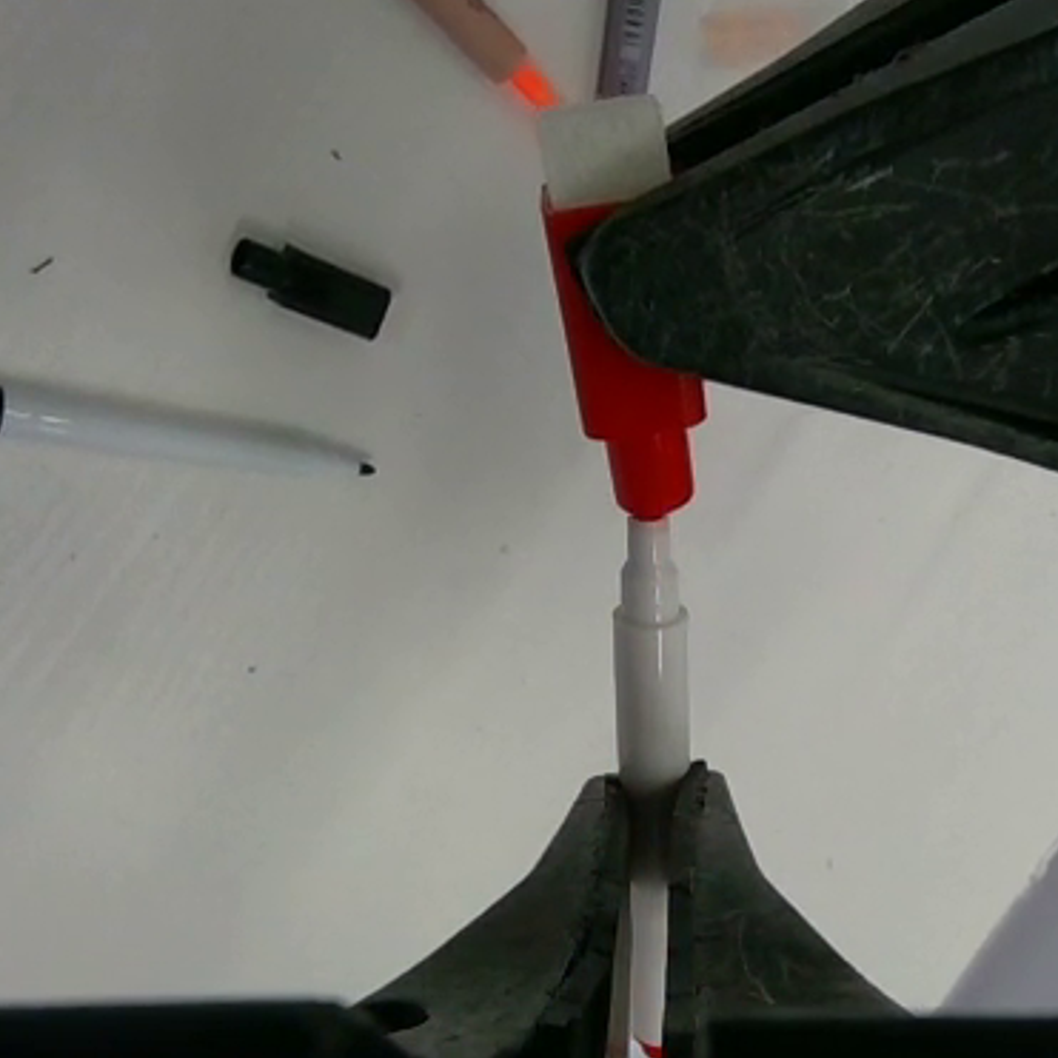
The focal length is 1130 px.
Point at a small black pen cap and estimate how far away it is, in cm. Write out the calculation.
Position in the image: (300, 283)
Edge pixels: (235, 254), (384, 318)
Size in pixels = √((384 − 235)² + (318 − 254)²) = 162 px
Physical size ≈ 3.5 cm
Depth = focal length × physical size / size in pixels = 1130 × 3.5 / 162 = 24.4 cm
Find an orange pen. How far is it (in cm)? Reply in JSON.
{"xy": [457, 12], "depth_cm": 24.5}
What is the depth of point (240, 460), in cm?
26.3
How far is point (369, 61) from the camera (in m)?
0.243
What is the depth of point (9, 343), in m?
0.226
